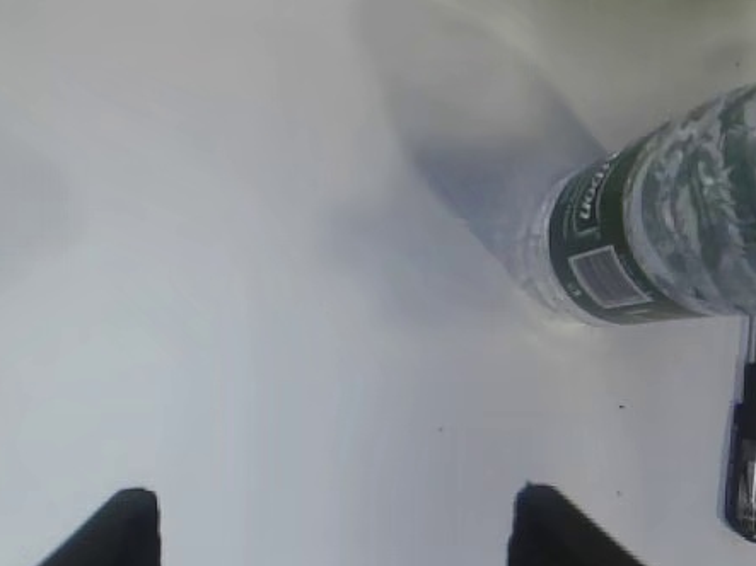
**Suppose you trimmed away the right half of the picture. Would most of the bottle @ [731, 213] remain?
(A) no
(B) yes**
A

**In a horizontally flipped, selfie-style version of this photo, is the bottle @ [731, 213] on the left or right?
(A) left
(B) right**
A

